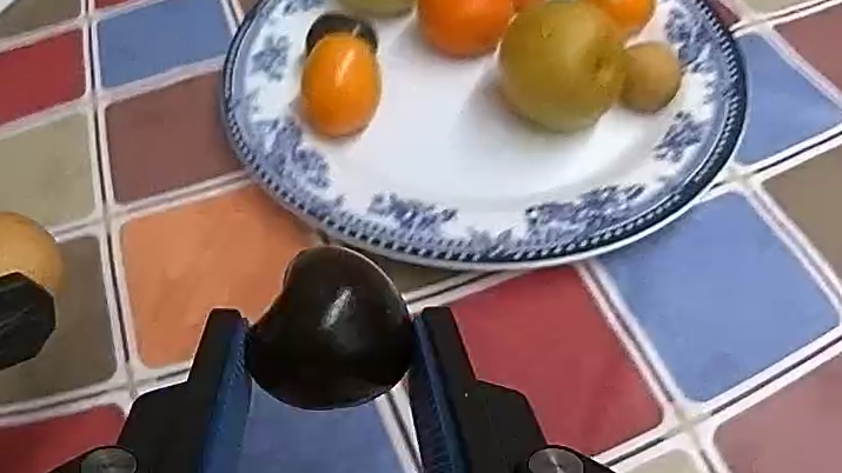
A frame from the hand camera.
### On the image's horizontal axis, does the larger orange @ (465, 7) fall left or right of the dark fruit @ (333, 341)?
right

### At a 1.3 centimetres opening, is the dark fruit @ (333, 341) narrow enough for the gripper fingers? Yes or no?
no

### Taking the dark fruit @ (333, 341) as the reference, is the larger orange @ (465, 7) farther or closer from the camera's point of view?
farther

### To get the dark fruit @ (333, 341) to the larger orange @ (465, 7), which way does it have to go in the frame: down or up?
up

